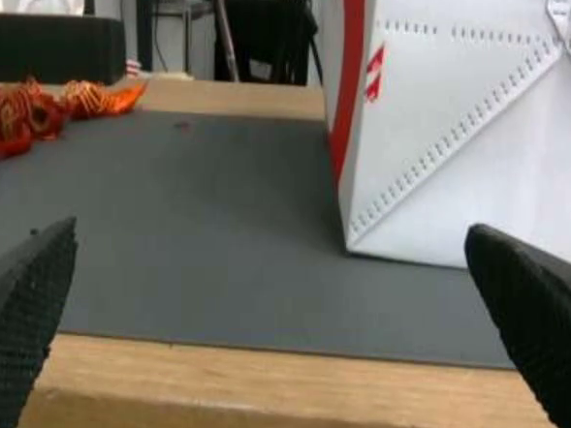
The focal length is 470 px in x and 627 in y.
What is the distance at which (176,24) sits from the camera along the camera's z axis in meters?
1.902

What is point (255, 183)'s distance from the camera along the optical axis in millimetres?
365

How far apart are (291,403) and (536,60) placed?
0.580 ft

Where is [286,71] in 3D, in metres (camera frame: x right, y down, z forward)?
(-0.001, -0.536, 2.371)

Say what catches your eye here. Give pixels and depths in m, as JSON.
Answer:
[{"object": "takeout bag", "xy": [519, 76], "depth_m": 0.245}]

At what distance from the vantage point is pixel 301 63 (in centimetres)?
234.7

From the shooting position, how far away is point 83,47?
0.687 m

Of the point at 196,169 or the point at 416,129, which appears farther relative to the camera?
the point at 196,169

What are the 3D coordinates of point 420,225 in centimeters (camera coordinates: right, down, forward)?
(7.1, 0.5, 26.3)

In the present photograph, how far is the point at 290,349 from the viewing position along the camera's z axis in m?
0.196

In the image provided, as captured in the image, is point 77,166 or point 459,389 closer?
point 459,389

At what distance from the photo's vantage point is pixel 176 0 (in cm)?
190.3

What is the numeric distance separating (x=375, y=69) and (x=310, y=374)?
124 millimetres

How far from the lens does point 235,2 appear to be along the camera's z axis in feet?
8.815

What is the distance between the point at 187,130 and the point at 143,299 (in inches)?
11.70

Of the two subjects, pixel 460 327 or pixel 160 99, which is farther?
pixel 160 99

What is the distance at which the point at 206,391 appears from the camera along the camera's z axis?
0.172 meters

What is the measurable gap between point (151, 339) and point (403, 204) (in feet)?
0.470
